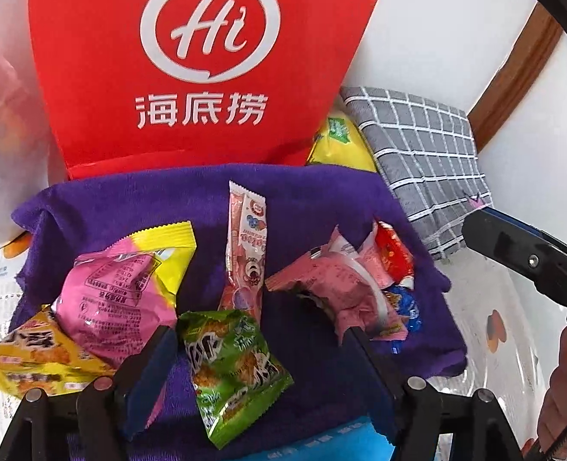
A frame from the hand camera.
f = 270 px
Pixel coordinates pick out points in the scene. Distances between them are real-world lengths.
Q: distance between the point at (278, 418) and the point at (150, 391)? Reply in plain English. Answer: approx 99 mm
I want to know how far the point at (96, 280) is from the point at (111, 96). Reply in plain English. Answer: Estimated: 120 mm.
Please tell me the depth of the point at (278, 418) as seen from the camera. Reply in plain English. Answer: Looks like 133 mm.
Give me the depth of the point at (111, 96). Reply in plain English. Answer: Its depth is about 131 mm.
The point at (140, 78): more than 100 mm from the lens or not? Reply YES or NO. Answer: YES.
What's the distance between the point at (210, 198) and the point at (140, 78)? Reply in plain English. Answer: I'd say 117 mm.
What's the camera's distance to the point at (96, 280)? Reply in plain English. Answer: That's 105 mm.
